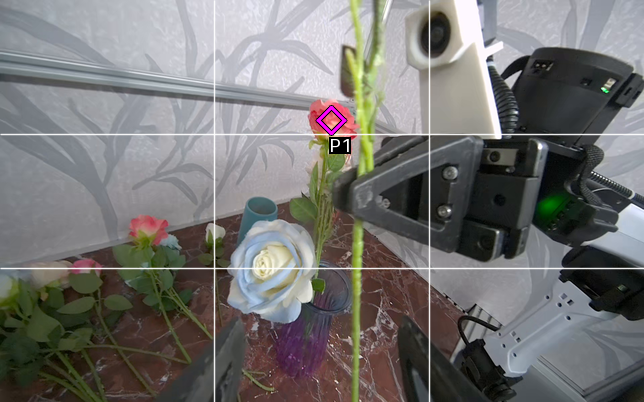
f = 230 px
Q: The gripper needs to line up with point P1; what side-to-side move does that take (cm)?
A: Something like 2 centimeters to the right.
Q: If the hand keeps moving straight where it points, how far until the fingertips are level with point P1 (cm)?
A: 28 centimeters along the approach axis.
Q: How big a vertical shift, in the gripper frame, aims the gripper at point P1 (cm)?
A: Offset is 4 centimeters up.
